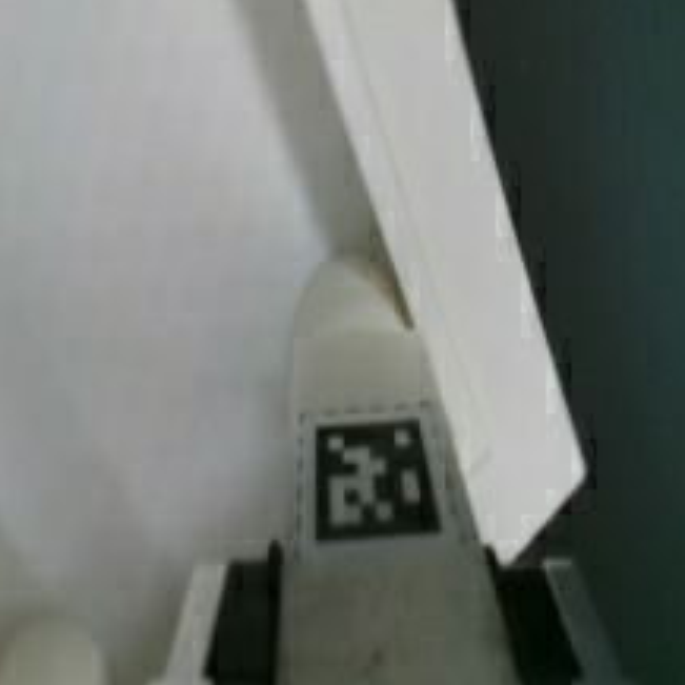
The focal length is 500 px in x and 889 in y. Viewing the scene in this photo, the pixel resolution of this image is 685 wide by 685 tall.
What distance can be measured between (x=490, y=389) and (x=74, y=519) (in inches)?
4.97

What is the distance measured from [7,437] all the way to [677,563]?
22.4cm

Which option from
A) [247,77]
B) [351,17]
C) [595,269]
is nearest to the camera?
[351,17]

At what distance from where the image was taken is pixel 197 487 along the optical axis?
0.157m

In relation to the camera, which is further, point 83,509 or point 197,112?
point 83,509

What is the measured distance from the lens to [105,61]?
0.429ft

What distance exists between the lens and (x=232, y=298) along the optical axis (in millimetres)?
146

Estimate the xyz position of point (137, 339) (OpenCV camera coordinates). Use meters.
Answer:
(-0.060, -0.001, 0.146)

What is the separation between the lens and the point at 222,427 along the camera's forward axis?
15.4 cm

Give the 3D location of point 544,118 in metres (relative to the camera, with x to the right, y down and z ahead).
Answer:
(0.059, -0.037, 0.144)

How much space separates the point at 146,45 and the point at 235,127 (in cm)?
2.5

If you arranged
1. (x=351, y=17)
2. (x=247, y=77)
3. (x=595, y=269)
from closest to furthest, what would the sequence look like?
(x=351, y=17)
(x=247, y=77)
(x=595, y=269)

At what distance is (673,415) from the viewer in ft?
0.551

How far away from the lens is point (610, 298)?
0.516ft

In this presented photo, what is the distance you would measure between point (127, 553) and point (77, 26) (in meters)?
0.089

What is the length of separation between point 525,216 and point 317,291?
0.064m

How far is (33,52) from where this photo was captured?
12.9 centimetres

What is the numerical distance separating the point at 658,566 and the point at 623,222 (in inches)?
3.02

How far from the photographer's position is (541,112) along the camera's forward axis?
5.66 inches

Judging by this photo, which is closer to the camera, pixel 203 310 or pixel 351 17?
pixel 351 17

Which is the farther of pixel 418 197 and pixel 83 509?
pixel 83 509

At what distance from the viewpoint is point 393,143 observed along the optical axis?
11.4 cm

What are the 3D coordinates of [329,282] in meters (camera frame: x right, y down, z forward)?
(-0.004, -0.009, 0.140)
